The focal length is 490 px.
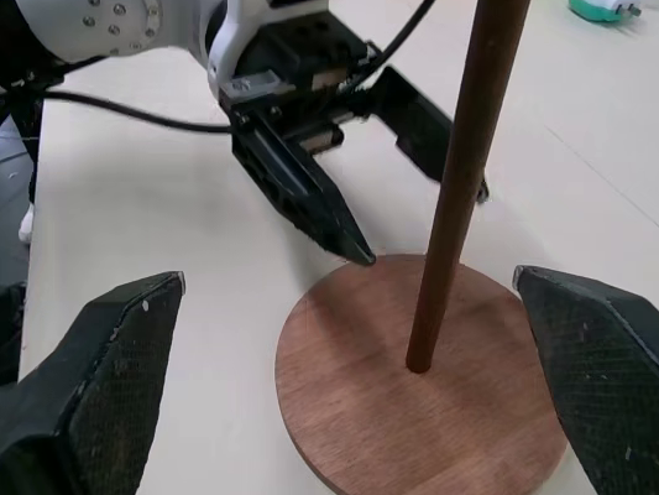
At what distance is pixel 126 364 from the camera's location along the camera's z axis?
0.07 metres

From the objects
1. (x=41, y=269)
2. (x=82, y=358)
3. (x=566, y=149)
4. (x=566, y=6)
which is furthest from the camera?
(x=566, y=6)

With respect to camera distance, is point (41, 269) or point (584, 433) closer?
point (584, 433)

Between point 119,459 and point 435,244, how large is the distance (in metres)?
0.12

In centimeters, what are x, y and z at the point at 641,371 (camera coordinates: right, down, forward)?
(4.2, 1.7, 6.9)

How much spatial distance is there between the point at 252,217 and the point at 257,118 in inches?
5.08

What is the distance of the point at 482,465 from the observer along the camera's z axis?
0.696 feet

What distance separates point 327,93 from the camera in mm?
208

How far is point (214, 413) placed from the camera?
23.1 centimetres

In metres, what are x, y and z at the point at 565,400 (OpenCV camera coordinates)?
(0.041, 0.027, 0.087)

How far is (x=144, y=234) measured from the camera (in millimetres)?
307

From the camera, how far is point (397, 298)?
269 mm

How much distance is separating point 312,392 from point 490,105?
0.16 meters

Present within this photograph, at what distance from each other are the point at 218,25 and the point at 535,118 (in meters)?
0.28

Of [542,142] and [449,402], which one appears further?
[542,142]

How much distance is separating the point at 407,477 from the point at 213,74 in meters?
0.19

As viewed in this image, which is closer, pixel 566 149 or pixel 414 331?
pixel 414 331

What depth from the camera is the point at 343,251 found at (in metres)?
0.18

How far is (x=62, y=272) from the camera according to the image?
287 mm

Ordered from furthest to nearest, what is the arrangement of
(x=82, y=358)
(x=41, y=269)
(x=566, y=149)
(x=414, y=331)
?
(x=566, y=149) > (x=41, y=269) > (x=414, y=331) > (x=82, y=358)

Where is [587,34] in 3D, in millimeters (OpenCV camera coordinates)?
(266, -220, 511)

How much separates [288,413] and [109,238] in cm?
16.7

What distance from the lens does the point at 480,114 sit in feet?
0.42
